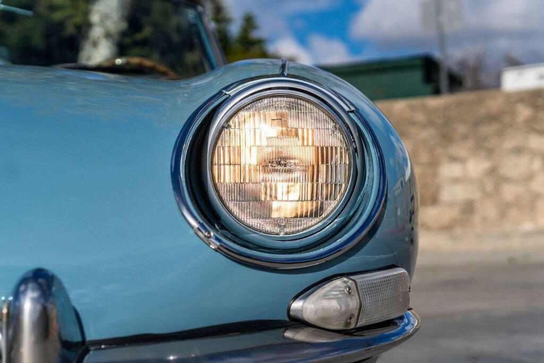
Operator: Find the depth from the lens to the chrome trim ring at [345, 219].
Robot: Close to 108.5 cm.
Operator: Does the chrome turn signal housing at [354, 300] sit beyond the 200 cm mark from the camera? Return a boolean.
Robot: false
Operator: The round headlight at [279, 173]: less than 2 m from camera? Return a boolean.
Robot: true
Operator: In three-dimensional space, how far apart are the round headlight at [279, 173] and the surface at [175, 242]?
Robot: Around 15.5 cm.
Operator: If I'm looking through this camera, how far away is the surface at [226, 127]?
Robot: Close to 108.5 cm.
